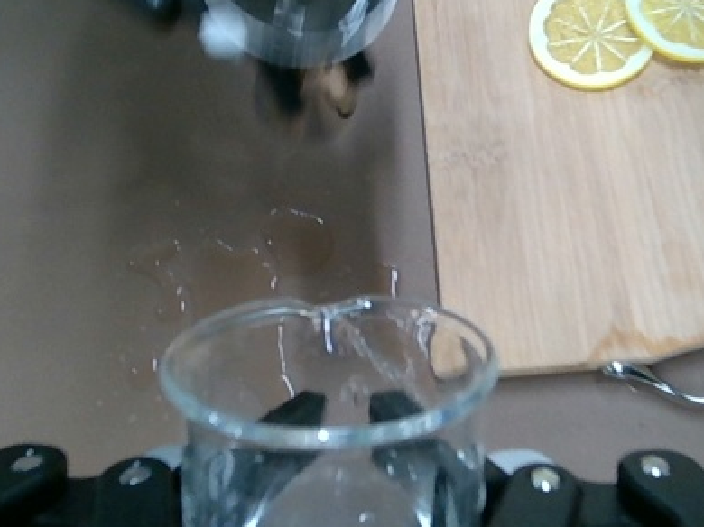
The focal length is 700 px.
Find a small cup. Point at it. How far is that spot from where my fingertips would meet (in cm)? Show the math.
Where the fingertips would meet: at (357, 414), depth ≈ 16.4 cm
Small cup: at (333, 462), depth ≈ 10.6 cm
Ahead = object depth − fingertip depth = 10.6 − 16.4 = -5.8 cm
Right of the fingertips ≈ 0.0 cm
Down from the fingertips ≈ -1.4 cm
Straight-line distance = √(ahead² + right² + down²) = √((-5.8)² + 0.0² + (-1.4)²) = 6.0 cm
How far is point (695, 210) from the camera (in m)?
0.285
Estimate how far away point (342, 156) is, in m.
0.338
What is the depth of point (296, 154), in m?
0.342
